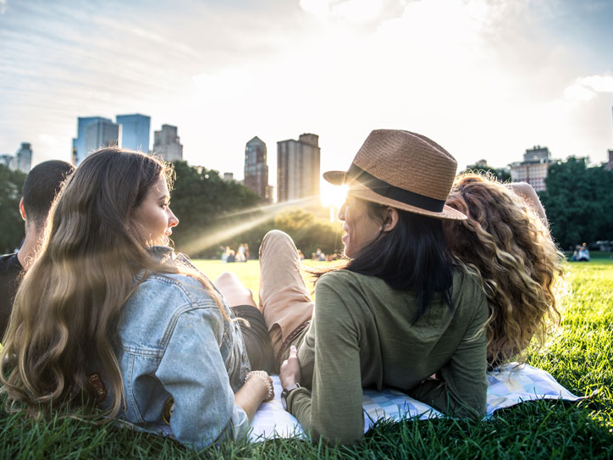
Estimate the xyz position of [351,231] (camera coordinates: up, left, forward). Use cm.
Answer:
(-1, -24, 216)

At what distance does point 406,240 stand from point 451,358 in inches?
32.0

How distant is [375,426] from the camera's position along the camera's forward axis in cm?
214

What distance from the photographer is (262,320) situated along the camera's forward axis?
3134mm

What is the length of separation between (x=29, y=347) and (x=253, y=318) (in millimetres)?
1537

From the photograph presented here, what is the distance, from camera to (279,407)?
235 cm

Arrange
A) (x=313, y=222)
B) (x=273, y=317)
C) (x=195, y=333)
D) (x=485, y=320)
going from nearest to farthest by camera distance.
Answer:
(x=195, y=333), (x=485, y=320), (x=273, y=317), (x=313, y=222)

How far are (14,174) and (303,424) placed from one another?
76941mm

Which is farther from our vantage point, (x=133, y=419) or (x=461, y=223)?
(x=461, y=223)

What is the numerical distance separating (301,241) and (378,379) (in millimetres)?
50097

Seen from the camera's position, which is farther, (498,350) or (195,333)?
(498,350)

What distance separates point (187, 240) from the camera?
163ft

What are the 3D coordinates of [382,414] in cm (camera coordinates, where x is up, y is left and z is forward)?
(-103, -42, 231)

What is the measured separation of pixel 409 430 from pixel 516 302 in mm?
951

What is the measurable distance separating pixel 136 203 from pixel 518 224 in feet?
6.91

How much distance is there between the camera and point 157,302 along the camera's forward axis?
1714 mm

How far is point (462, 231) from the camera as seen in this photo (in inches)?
92.2

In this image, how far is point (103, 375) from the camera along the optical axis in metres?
1.88

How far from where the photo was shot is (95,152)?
1.92m

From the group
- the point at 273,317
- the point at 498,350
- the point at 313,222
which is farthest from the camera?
the point at 313,222

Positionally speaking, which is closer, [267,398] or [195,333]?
[195,333]

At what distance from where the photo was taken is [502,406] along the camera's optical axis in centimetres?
244

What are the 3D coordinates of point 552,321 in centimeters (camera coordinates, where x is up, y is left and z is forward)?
(-57, -154, 265)
